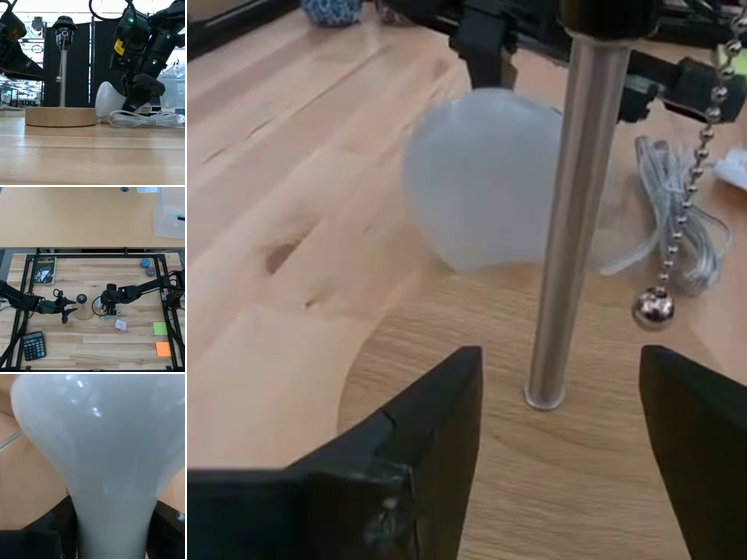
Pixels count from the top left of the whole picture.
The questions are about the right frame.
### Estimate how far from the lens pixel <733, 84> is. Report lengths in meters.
It's 0.245 meters away.

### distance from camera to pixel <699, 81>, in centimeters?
24.7 centimeters, roughly.

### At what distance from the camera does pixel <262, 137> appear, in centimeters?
Estimated at 35.5 centimeters.

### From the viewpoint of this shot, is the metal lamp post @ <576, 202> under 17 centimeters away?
yes

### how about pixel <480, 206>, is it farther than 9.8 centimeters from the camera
yes

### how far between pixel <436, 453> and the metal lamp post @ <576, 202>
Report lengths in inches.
My estimate is 3.1 inches.

